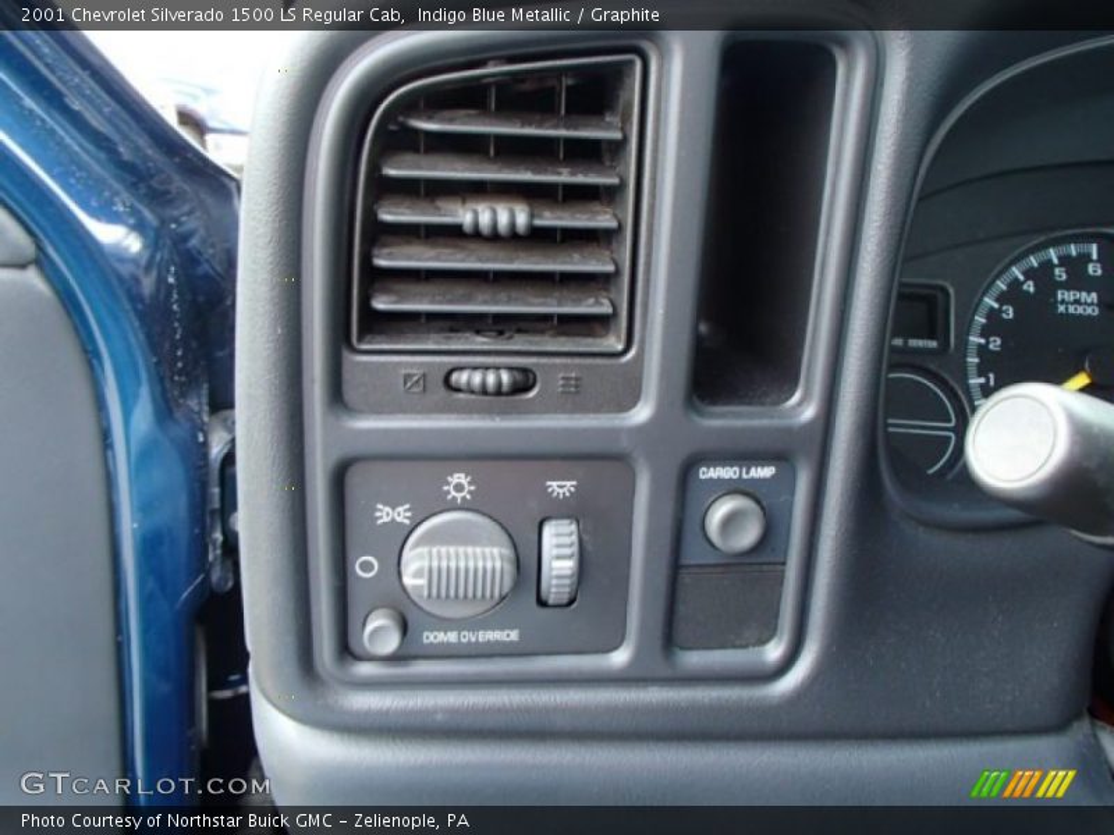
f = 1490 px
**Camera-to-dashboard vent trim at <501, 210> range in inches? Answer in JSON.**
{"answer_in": 20.2}

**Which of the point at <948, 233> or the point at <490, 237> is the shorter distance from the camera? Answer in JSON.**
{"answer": "point at <490, 237>"}

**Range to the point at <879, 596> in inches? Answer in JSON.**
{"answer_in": 22.7}

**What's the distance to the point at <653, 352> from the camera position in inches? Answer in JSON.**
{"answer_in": 21.0}

